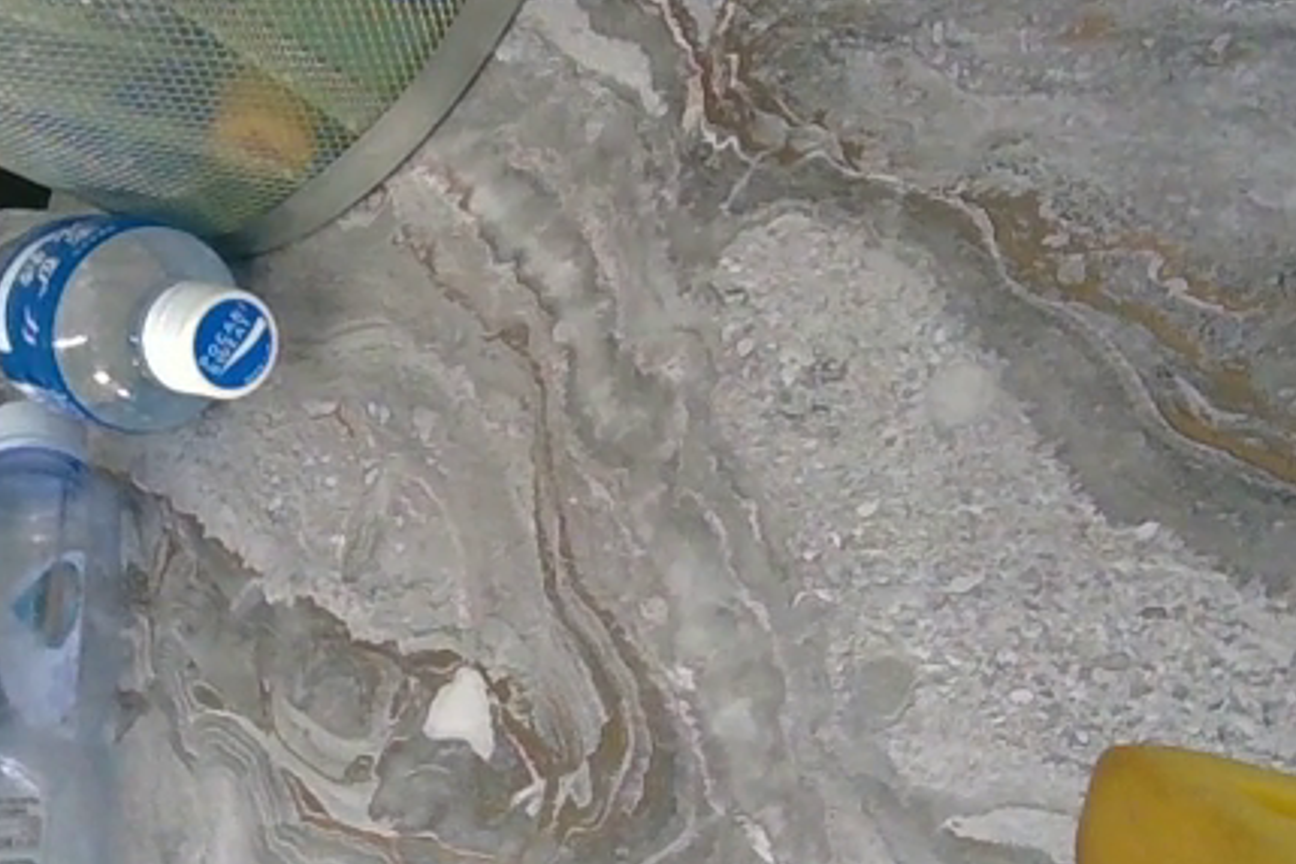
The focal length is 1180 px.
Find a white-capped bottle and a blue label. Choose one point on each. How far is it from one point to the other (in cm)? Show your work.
White-capped bottle: at (113, 318), depth ≈ 31.9 cm
Blue label: at (234, 342), depth ≈ 31.4 cm
Offset across the image ≈ 3.4 cm
Depth offset = 31.9 - 31.4 = 0.5 cm
Distance = sqrt(offset across the image^2 + depth offset^2) = sqrt(3.4^2 + 0.5^2) = 3.4 cm
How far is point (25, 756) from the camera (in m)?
0.315
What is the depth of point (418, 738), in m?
0.269
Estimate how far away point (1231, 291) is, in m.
0.189
